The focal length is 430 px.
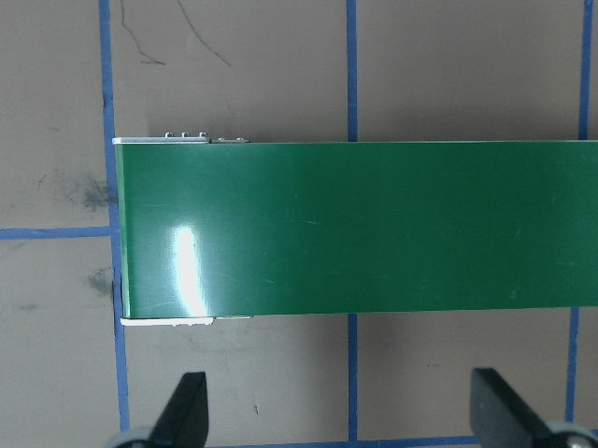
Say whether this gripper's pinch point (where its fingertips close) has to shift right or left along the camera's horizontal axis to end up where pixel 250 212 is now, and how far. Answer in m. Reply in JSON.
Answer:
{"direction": "left", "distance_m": 0.057}

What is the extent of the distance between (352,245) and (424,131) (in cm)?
15.2

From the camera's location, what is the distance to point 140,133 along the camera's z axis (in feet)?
1.411

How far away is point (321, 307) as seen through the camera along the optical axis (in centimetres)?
38.4

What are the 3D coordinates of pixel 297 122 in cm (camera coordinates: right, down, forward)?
(-0.6, -10.2, 43.7)

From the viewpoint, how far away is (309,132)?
0.438 m

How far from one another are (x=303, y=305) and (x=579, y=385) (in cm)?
33.5

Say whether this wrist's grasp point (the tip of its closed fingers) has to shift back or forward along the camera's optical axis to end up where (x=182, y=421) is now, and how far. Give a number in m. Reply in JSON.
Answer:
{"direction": "back", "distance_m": 0.044}

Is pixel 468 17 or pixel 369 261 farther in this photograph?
pixel 468 17

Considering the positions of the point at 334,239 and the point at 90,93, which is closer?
the point at 334,239

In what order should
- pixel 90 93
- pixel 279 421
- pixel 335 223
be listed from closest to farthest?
1. pixel 335 223
2. pixel 90 93
3. pixel 279 421

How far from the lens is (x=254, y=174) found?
373mm

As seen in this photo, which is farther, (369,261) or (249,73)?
(249,73)

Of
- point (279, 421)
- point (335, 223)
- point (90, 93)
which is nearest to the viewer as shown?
point (335, 223)

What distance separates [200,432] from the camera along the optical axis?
137 millimetres

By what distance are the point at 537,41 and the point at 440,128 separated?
13.3cm

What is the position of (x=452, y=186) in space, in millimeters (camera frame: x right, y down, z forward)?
(133, -33, 385)

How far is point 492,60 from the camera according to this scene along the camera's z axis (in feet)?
1.445

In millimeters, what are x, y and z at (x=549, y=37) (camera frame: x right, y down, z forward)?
(253, -191, 441)

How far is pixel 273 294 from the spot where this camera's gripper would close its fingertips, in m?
0.224

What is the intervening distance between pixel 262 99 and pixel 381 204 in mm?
163

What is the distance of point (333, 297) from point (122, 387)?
0.814 feet

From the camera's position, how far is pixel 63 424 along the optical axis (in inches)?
17.73

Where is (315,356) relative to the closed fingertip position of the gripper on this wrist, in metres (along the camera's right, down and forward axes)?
(0.001, 0.082, 0.296)

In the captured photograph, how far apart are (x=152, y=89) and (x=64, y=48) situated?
0.092 m

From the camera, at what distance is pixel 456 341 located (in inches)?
18.21

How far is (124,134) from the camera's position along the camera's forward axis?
42.9 cm
